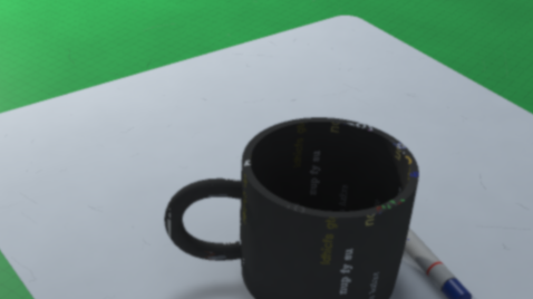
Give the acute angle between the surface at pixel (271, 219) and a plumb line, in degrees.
0 degrees
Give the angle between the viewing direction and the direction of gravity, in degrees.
57 degrees
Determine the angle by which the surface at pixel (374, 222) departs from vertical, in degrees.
0 degrees
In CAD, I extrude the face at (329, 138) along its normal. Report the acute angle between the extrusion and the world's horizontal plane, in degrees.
0 degrees
